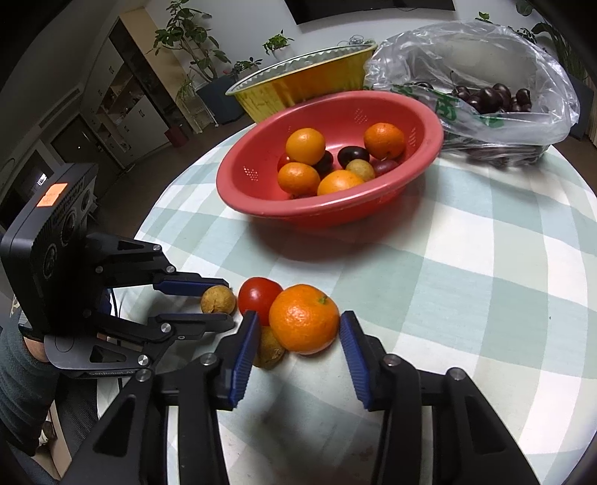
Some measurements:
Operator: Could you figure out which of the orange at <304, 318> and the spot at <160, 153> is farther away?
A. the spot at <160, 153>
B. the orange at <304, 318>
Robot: A
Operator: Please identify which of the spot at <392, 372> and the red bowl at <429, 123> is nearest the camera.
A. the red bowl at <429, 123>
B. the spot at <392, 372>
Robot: B
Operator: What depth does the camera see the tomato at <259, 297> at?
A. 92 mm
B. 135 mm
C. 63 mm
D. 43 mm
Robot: B
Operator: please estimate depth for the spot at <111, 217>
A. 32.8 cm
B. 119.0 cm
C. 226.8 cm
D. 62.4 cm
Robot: C
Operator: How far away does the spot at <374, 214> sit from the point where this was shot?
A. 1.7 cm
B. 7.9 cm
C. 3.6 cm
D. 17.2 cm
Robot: D
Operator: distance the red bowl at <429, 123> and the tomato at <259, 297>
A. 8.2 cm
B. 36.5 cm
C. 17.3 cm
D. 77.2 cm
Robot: C
